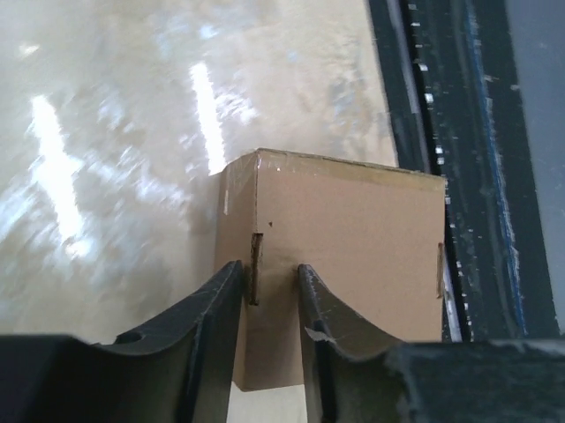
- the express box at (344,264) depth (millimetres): 159
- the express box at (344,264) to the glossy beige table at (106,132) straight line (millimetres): 137
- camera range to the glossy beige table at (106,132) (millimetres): 175
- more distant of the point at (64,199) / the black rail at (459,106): black rail at (459,106)
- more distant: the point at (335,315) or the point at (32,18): point at (32,18)
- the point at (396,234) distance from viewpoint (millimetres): 171
